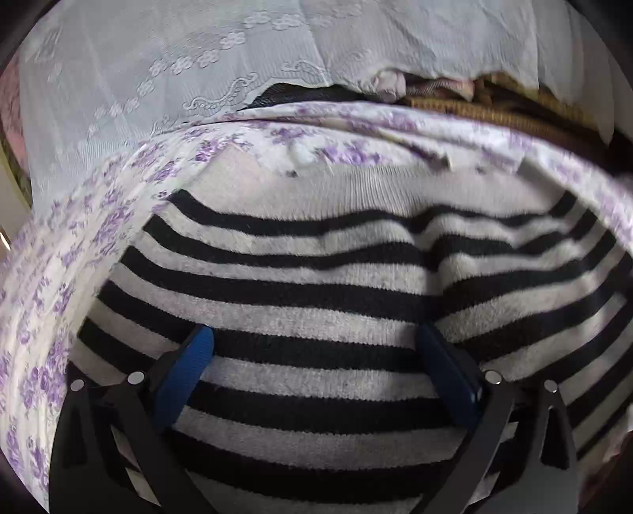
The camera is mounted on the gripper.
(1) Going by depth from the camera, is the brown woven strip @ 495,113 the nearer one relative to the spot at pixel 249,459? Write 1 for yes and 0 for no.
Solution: 0
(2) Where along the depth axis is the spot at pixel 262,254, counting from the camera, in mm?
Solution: 148 mm
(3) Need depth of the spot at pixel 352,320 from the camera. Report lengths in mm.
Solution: 106 mm
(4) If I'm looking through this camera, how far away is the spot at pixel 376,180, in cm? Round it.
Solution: 18 cm
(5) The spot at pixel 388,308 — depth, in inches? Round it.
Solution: 4 in
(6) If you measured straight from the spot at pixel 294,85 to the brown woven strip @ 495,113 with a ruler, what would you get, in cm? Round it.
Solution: 42 cm
